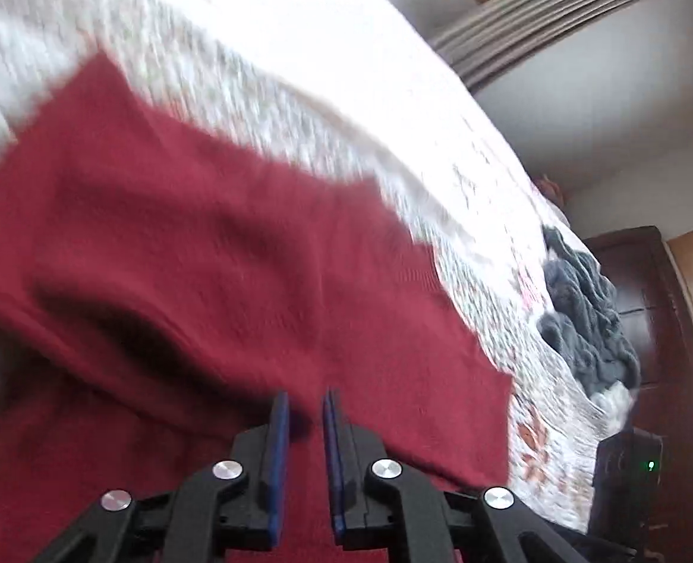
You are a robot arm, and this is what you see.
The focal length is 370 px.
what is distance of point (166, 311) to the camera
Answer in a sentence.
Answer: The depth is 5.6 in.
Which one's further back, point (248, 93) or point (553, 508)? Answer in a sentence.
Answer: Point (553, 508) is deeper.
Give me the range from the camera to point (87, 104). Answer in a sentence.
Answer: The depth is 5.8 in.
point (556, 384) further from lens than point (115, 339)
Reply YES or NO.
Answer: YES.
Report the depth value at point (101, 195). Tell me briefly.
Answer: Around 5.5 in.
